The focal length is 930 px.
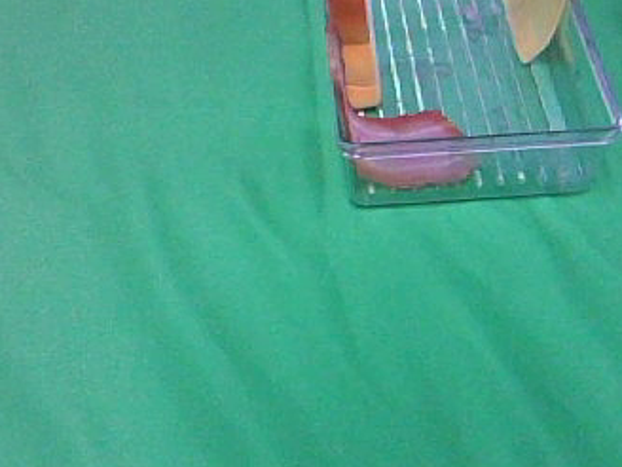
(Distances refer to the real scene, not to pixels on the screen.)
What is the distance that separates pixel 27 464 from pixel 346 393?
0.426ft

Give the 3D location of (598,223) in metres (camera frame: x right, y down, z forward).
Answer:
(0.140, -0.005, 0.449)

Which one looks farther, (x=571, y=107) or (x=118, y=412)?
(x=571, y=107)

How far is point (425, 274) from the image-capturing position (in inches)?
17.07

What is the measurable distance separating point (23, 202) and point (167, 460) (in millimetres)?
159

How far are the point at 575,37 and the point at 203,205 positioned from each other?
20.8 centimetres

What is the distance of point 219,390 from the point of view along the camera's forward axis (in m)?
0.400

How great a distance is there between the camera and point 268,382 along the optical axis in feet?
1.316

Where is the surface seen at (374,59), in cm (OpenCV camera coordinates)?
(3.2, -8.8, 47.2)

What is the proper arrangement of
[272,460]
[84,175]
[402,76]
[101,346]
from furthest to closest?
[402,76] → [84,175] → [101,346] → [272,460]

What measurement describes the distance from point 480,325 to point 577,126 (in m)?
0.131

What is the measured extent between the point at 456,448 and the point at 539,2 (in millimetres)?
260

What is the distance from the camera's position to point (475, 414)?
390 mm

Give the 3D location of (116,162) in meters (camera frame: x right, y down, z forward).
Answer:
(-0.099, -0.036, 0.481)

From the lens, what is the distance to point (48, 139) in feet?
1.613

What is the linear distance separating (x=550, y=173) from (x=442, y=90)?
0.086m

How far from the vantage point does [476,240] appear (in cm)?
44.4

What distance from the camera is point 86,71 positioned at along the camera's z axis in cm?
52.3

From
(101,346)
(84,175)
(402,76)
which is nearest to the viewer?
(101,346)

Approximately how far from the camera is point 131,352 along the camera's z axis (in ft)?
1.355

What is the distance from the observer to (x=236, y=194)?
0.466m

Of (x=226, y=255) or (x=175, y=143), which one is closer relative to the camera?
(x=226, y=255)

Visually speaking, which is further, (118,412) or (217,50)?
(217,50)
